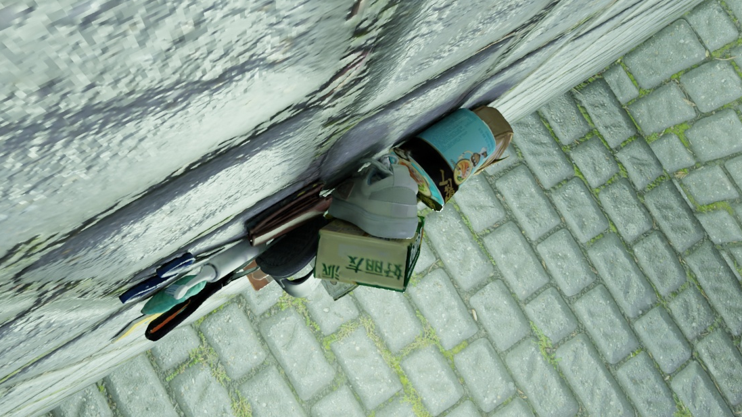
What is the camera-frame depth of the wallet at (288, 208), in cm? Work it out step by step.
Edges: (248, 237), (328, 191)
Actual size parallel to the image plane ≈ 11.1 cm
Apparent size = √((328 - 248)² + (237 - 191)²) = 92 px
Focal length ≈ 620 px
Depth = focal length × actual size / apparent size = 620 × 11.1 / 92 = 74.8 cm
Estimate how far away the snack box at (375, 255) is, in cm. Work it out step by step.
Edges: (316, 254), (418, 254)
Actual size parallel to the image plane ≈ 13.9 cm
Apparent size = 418 - 316 = 102 px
Depth = focal length × actual size / apparent size = 620 × 13.9 / 102 = 84.5 cm
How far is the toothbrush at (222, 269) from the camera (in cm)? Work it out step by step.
Edges: (173, 296), (264, 242)
Actual size parallel to the image plane ≈ 12.5 cm
Apparent size = √((264 - 173)² + (296 - 242)²) = 106 px
Depth = focal length × actual size / apparent size = 620 × 12.5 / 106 = 73.1 cm
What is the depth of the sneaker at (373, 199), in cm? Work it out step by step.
Edges: (328, 209), (417, 208)
Actual size parallel to the image plane ≈ 11.6 cm
Apparent size = √((417 - 328)² + (209 - 208)²) = 89 px
Depth = focal length × actual size / apparent size = 620 × 11.6 / 89 = 80.8 cm
